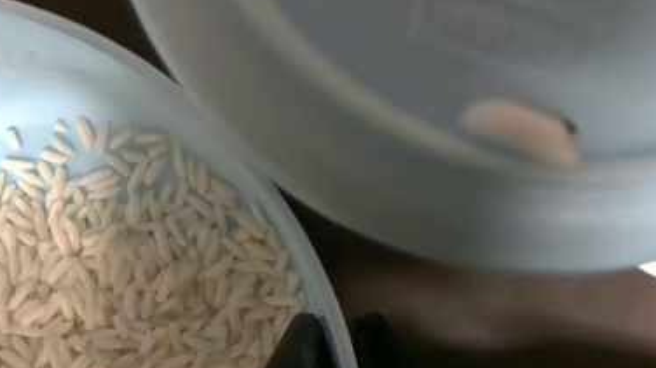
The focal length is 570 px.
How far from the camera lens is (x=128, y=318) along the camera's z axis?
11.5cm

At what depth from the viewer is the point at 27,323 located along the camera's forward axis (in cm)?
11.6

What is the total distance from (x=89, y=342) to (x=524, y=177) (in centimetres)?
9.2

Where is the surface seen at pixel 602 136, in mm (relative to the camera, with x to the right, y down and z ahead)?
(53, -9, 108)

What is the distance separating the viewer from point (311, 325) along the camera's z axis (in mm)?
87

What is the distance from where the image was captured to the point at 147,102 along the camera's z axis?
109 mm

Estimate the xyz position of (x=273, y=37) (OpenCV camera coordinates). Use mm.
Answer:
(-11, -29, 111)

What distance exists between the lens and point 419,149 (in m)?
0.11

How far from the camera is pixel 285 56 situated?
0.11 m

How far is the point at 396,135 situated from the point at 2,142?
0.08m

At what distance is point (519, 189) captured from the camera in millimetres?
111

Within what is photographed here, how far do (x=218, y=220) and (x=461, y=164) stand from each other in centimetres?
4.9

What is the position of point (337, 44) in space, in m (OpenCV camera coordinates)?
(0.002, -0.028, 0.111)

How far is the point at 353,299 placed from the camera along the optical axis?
118 mm

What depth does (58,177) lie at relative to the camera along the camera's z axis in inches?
4.57

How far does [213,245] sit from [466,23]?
0.219 ft

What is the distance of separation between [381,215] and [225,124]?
0.119 feet

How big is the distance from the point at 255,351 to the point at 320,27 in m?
0.07
